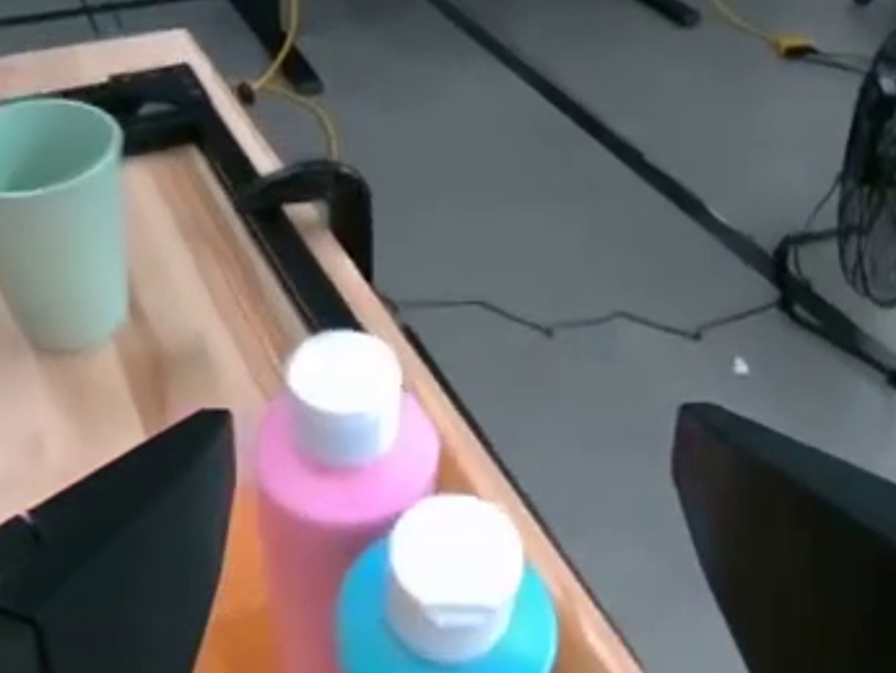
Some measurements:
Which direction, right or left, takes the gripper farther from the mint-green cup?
Right
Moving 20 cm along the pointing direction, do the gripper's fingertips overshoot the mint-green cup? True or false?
False
